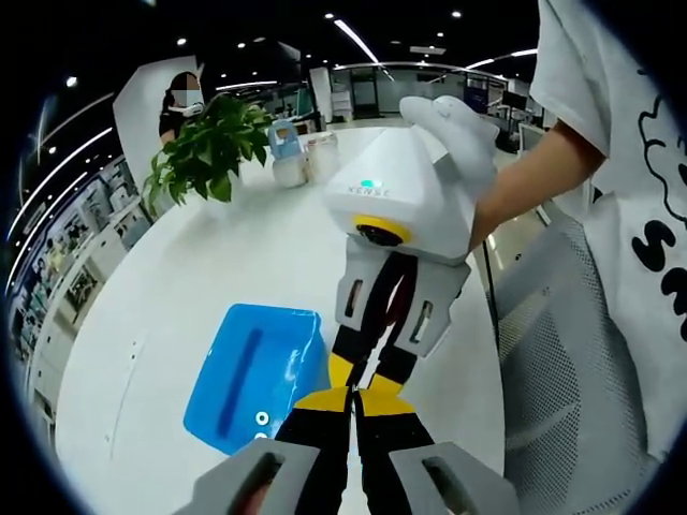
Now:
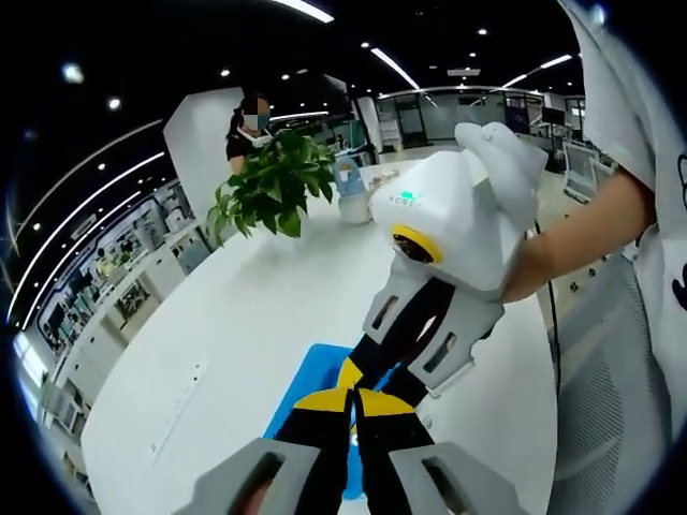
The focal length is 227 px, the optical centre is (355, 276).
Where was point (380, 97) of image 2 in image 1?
[336, 68]
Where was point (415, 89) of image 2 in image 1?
[374, 62]
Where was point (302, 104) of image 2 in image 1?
[254, 73]
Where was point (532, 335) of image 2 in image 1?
[470, 295]
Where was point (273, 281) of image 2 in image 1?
[205, 248]
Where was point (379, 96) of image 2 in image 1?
[335, 67]
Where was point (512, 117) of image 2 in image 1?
[471, 96]
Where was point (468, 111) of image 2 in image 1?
[426, 87]
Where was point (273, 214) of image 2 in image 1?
[205, 179]
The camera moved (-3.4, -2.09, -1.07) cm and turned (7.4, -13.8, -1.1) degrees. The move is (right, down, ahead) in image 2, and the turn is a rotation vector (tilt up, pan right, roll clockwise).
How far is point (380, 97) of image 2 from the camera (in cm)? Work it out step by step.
Same point in image 1: (336, 68)
Lens distortion: too large to triangulate
Depth ≈ 411.3 cm
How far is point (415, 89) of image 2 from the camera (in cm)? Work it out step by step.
Same point in image 1: (374, 62)
Lens distortion: too large to triangulate
Depth ≈ 390.6 cm
